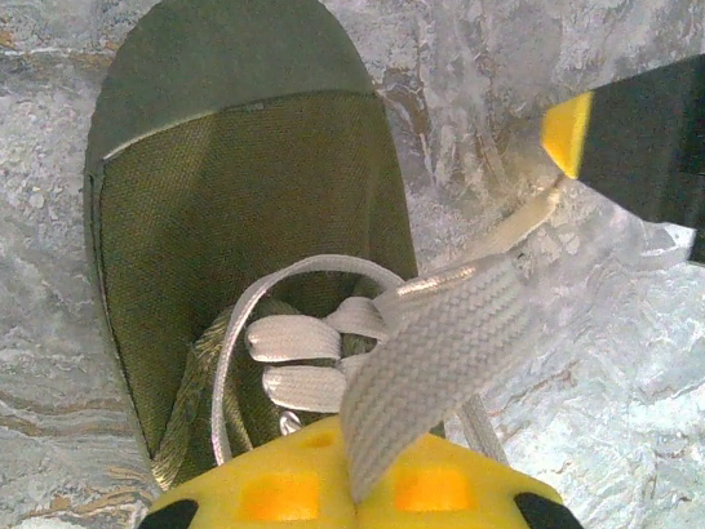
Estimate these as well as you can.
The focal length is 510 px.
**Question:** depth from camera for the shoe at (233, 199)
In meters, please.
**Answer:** 0.131 m.

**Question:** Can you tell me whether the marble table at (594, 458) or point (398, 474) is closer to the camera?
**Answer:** Point (398, 474).

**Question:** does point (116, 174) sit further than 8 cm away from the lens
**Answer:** Yes.

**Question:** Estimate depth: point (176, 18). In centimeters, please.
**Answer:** 12.9 cm.

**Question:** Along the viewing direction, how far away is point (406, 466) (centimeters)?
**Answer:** 7.2 cm.

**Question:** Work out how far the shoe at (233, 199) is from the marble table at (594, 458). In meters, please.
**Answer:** 0.259 m.

